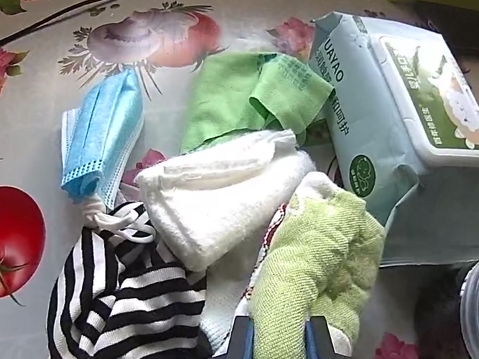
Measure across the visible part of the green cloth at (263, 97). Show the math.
Real size ≈ 8.6 cm
Opposite edges: (190, 103), (330, 93)
Apparent size = sqrt((330 - 190)^2 + (103 - 93)^2) = 140 px
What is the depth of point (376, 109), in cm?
19.1
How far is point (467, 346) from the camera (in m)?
0.165
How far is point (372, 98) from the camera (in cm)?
19.3
